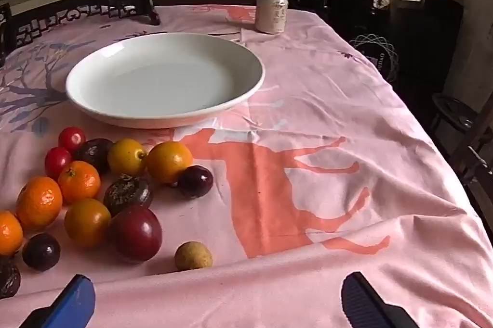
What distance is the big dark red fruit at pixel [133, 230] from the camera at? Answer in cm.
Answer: Roughly 18.8 cm.
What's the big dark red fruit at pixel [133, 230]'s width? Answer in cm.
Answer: Around 3.5 cm across.
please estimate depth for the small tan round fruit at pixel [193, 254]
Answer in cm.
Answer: The camera is 19.3 cm from the small tan round fruit at pixel [193, 254].
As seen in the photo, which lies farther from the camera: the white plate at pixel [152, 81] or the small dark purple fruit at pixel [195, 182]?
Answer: The farther one is the white plate.
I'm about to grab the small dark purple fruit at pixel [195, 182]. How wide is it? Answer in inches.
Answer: 1.1 in or so.
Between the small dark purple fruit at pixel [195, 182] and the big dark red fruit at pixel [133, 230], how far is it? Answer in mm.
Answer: It comes to 66 mm.
